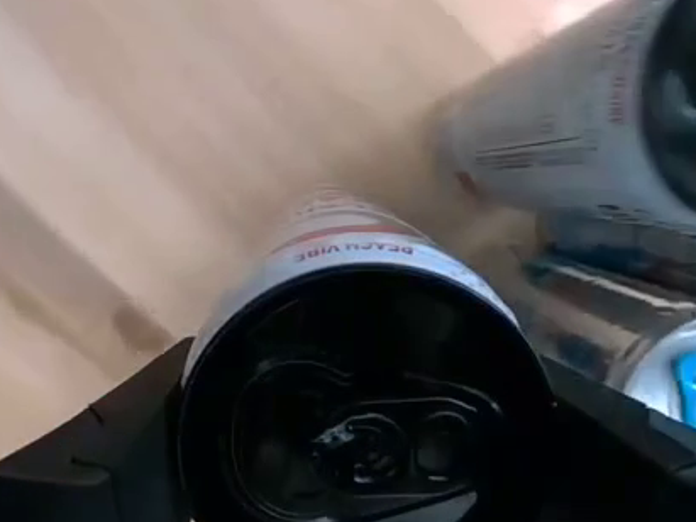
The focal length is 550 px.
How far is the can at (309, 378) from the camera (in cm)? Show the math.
True span: about 5.1 cm
Edges: (182, 378), (544, 378)
Span in pixels = 544 - 182 = 362 px
Distance = focal length * true span / span in pixels = 550 * 5.1 / 362 = 7.7 cm
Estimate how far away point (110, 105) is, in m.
0.246
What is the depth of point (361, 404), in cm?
7.6
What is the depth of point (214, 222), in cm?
25.6
